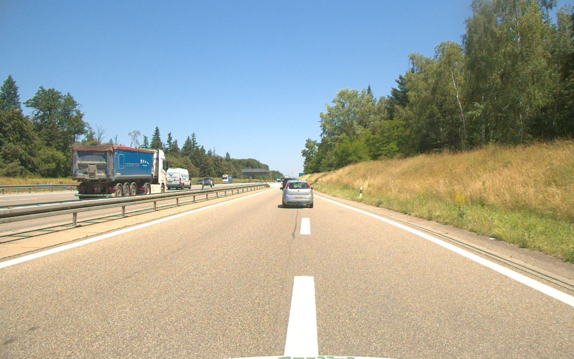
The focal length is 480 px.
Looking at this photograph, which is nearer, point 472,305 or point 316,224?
point 472,305

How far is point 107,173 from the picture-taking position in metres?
28.4

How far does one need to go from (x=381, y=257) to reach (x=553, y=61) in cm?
3219

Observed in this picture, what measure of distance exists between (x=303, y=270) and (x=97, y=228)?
340 inches

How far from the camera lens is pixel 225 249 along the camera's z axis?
10.8 metres

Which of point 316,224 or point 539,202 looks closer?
point 539,202

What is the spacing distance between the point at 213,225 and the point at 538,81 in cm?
2991

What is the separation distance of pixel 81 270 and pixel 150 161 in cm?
3072

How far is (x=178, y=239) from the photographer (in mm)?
12446

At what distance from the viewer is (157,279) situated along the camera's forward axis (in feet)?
24.6

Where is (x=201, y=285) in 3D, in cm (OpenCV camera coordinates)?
(-125, 147, 712)

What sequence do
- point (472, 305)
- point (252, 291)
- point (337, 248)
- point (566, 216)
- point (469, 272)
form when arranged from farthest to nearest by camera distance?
point (566, 216) > point (337, 248) > point (469, 272) > point (252, 291) > point (472, 305)

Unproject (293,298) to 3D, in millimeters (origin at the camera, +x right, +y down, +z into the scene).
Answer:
(88, 1478, 6315)

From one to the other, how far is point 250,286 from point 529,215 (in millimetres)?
10990

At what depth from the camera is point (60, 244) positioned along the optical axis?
11.1 m

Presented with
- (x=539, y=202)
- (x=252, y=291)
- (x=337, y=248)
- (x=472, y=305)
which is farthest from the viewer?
(x=539, y=202)

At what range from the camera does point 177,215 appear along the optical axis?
792 inches

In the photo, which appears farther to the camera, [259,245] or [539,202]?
[539,202]

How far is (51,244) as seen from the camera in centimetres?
1111

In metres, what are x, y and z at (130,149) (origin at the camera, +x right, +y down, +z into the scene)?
(-10.36, -1.89, 32.23)

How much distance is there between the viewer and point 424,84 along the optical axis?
195 ft

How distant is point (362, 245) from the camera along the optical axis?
11532 mm

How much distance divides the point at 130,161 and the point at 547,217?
85.7ft
